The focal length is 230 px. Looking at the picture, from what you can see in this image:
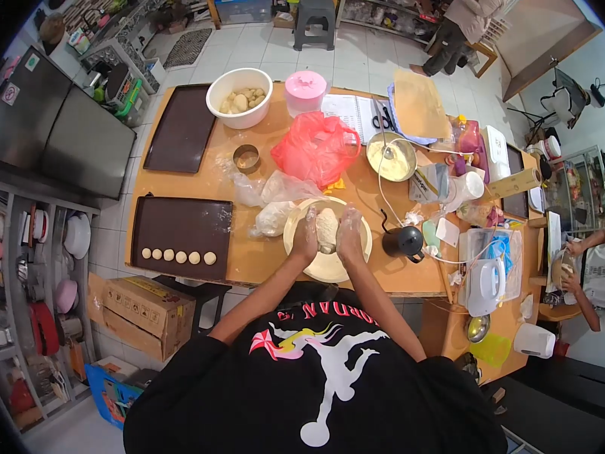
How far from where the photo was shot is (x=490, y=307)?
0.522 meters

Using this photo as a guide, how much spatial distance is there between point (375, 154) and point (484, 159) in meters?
0.497

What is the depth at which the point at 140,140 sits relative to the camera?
1.449m

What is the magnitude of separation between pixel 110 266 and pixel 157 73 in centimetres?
164.5

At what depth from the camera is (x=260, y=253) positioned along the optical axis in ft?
2.233

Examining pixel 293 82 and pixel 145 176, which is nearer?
pixel 293 82

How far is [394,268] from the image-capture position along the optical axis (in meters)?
0.690

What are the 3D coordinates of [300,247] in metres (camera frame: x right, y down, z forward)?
(-0.003, 0.040, 0.454)

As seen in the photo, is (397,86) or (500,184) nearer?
(500,184)

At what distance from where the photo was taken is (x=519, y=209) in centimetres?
73.9

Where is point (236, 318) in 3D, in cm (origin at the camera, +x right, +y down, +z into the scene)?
(-12.3, 16.5, 39.1)

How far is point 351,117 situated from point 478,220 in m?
0.564

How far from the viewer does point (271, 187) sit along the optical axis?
2.205ft

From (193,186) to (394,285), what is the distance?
2.363ft

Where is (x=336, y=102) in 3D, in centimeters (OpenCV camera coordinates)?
(11.6, -44.8, 74.5)

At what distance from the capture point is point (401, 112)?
2.278 feet

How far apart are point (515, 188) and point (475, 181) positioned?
0.177m

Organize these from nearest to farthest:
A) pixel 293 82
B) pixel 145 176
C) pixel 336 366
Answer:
1. pixel 336 366
2. pixel 293 82
3. pixel 145 176

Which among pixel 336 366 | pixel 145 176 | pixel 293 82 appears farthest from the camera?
pixel 145 176

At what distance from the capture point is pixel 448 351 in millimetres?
654

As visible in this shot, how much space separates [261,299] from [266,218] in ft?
0.891

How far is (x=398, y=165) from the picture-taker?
685mm
